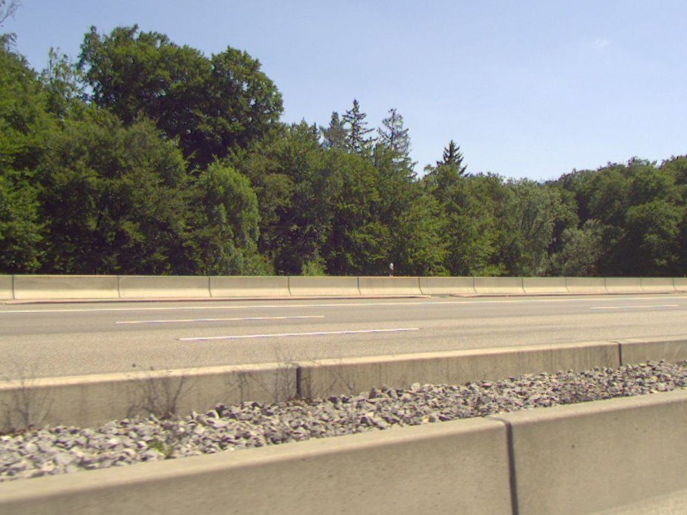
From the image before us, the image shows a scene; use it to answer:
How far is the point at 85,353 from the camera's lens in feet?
32.0

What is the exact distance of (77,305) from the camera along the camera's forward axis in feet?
60.2

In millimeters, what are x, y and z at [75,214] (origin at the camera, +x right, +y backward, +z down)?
(-15389, -37635, -2367)

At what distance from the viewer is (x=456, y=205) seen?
257 ft

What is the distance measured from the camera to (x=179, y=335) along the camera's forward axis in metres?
12.5

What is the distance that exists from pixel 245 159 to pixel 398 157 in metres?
18.9

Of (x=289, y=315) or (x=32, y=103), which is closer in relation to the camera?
(x=289, y=315)

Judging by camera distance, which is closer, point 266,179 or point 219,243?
point 219,243

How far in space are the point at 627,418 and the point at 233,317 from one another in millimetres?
13288

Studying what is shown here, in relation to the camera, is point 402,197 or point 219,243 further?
point 402,197

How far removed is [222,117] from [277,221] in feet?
46.5

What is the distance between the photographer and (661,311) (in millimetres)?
22071

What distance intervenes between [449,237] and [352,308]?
183 ft

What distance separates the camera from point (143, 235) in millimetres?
40343

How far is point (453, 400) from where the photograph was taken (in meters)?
4.49

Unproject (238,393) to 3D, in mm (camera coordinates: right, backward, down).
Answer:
(-661, -4219, 818)

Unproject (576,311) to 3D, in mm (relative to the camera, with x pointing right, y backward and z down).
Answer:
(6860, -21130, 1534)

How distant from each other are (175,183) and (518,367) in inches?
1423

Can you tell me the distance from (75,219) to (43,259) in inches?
153

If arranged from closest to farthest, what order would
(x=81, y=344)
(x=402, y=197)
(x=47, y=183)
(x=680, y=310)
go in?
(x=81, y=344)
(x=680, y=310)
(x=47, y=183)
(x=402, y=197)

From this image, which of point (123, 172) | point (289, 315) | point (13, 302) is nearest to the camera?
point (289, 315)

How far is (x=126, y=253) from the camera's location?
132 feet

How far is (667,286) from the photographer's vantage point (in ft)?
141
